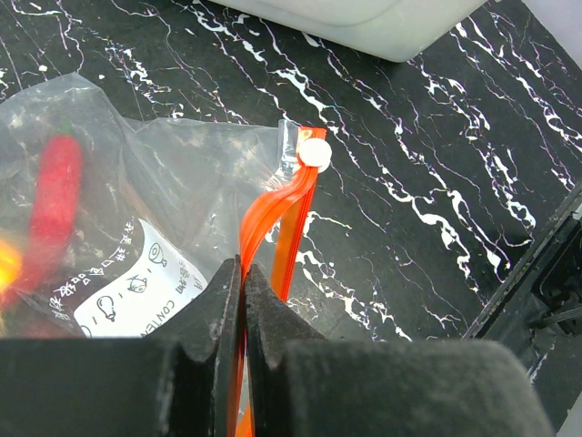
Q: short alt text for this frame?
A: Gripper at a clear zip bag on dark marble
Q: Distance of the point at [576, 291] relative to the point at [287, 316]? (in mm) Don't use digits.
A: Four hundred ninety-eight millimetres.
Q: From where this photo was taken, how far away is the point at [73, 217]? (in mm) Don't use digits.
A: Two hundred ninety-seven millimetres.
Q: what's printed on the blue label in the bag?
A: The label is white, not blue, with dark text and little drawings on it.
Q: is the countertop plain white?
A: No, it's black with white veins.
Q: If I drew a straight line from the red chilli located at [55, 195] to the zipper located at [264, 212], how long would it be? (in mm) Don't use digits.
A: Two hundred thirty-two millimetres.
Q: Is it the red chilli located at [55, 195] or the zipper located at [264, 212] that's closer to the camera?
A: The zipper.
